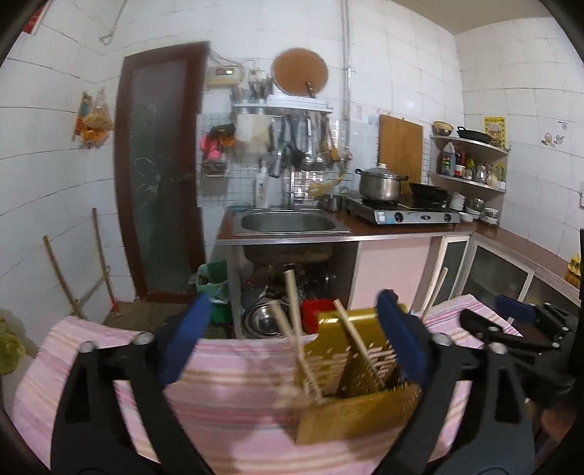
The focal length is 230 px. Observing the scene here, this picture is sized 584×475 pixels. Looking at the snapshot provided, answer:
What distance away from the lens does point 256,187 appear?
133.3 centimetres

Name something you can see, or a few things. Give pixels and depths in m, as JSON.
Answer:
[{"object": "pink striped cloth", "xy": [226, 398], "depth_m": 0.245}, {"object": "golden wooden utensil holder", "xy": [356, 406], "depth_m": 0.150}]

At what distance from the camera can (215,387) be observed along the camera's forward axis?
0.262 metres

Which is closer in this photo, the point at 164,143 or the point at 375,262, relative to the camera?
the point at 375,262

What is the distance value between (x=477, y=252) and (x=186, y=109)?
2.082 m

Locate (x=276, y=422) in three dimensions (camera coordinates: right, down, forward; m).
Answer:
(-0.021, 0.249, 0.217)

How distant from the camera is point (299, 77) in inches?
46.75

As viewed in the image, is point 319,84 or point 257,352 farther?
point 319,84

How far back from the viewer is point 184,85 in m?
1.085

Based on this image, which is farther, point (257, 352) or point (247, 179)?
point (247, 179)

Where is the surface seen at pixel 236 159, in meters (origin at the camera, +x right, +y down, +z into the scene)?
(-0.338, -0.448, 1.297)

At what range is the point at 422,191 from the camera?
1252 mm

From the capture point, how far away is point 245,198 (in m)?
1.386

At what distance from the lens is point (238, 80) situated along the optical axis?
1112mm

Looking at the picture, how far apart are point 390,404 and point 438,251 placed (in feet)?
4.086

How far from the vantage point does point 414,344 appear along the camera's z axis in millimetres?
74

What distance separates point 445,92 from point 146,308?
10.263ft

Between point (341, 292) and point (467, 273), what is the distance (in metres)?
0.939
